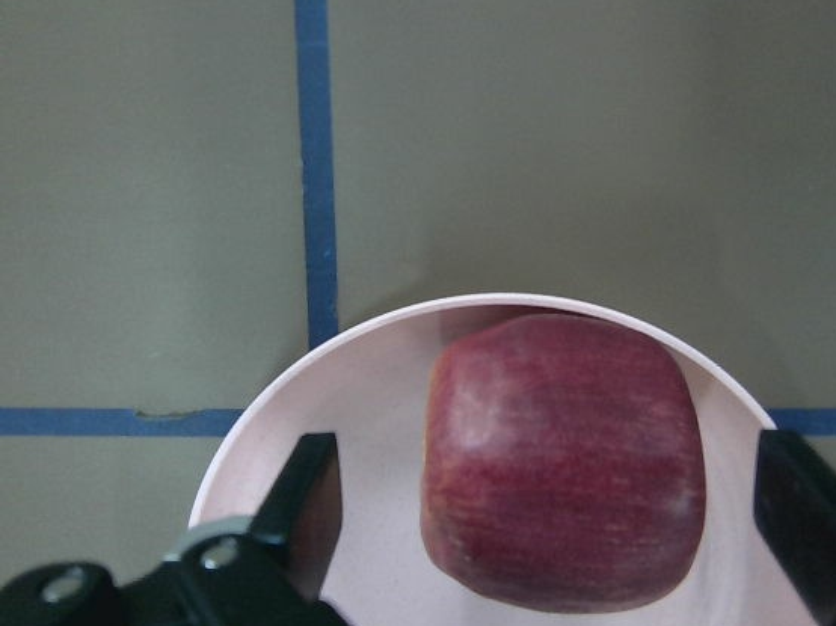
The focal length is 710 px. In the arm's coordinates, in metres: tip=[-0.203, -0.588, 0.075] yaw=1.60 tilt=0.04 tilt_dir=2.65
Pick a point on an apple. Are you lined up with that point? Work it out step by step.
Apple: pixel (563, 459)
Going straight down, the gripper lands at: (546, 453)
Error right in the picture ≈ 0.004 m
Error up in the picture ≈ 0.001 m
Picture right, in the arm's axes = (cos(yaw), sin(yaw)) = (cos(1.60), sin(1.60)) = (-0.029, 1.000)
Picture up, in the arm's axes = (-sin(yaw), cos(yaw)) = (-1.000, -0.029)
Move = error right * picture right + error up * picture up = 0.004 * (-0.029, 1.000) + 0.001 * (-1.000, -0.029) = (-0.001, 0.004) m
Target = tip + move = (-0.203, -0.588) + (-0.001, 0.004) = (-0.204, -0.584) m
Distance to move = sqrt((-0.001)^2 + 0.004^2) = 0.004 m
Lined up (within 0.02 m)? 0.004 < 0.02, so yes
